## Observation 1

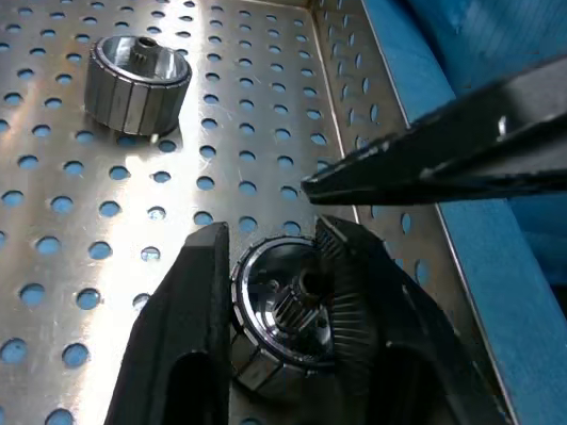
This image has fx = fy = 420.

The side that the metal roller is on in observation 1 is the left.
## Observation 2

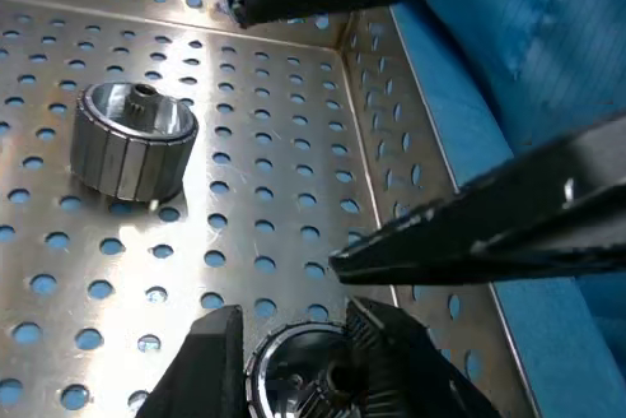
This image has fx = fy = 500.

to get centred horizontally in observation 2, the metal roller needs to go right.
